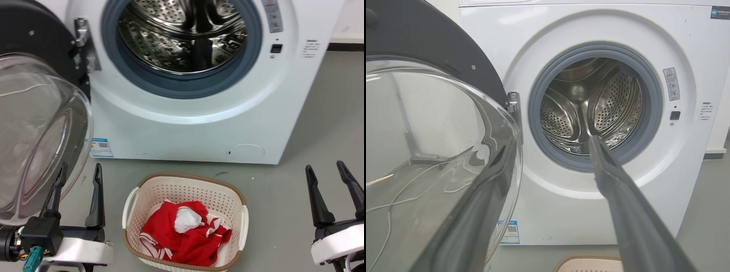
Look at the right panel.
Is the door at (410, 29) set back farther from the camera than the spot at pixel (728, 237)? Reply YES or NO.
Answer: NO
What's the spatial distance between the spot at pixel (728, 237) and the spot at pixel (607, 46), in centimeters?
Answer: 83.0
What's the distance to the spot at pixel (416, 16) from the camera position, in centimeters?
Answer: 22.1
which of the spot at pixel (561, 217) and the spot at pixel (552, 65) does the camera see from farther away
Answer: spot at pixel (561, 217)
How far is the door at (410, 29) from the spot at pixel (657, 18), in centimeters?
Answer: 43.4
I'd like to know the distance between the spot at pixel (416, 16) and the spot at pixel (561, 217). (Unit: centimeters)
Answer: 57.5
